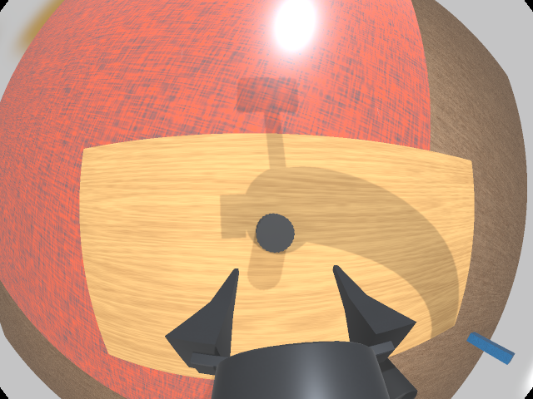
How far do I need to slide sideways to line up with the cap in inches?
0.3 in left
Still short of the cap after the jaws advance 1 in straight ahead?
Yes
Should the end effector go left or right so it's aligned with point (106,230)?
Left
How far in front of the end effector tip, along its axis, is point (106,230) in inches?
2.1 in
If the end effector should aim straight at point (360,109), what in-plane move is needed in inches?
3.8 in right, then 4.5 in up
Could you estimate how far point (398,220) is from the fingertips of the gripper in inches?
6.4 in
